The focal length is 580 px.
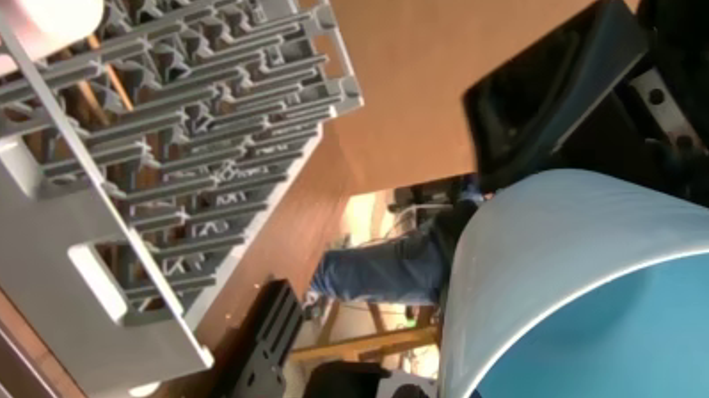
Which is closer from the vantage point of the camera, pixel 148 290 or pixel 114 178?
pixel 148 290

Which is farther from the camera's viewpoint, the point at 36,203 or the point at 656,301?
the point at 36,203

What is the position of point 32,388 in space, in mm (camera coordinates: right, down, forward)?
(-194, 116, 375)

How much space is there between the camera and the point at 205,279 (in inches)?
18.00

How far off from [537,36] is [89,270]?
26.49 inches

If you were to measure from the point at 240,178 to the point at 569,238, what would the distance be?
49.9cm

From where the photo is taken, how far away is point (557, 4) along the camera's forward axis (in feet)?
2.582

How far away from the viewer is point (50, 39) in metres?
0.338

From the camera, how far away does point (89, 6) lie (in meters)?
0.349

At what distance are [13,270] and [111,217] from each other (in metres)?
0.081

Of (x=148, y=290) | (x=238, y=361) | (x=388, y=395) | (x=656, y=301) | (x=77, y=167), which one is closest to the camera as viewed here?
(x=656, y=301)

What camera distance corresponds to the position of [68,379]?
41.9 cm

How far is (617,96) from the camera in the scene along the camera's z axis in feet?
0.664

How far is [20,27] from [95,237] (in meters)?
0.118

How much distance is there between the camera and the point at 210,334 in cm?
56.2

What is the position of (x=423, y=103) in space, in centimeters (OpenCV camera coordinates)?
(11.2, -15.0, 91.2)

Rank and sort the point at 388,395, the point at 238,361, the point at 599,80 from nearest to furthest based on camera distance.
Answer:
the point at 599,80, the point at 388,395, the point at 238,361

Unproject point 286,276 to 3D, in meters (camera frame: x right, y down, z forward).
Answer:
(-0.080, 0.096, 0.728)

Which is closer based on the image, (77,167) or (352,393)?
(77,167)

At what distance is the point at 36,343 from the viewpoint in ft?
1.320

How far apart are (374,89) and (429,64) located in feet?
0.326

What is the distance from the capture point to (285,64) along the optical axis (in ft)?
2.271

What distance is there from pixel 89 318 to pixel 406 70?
2.065ft
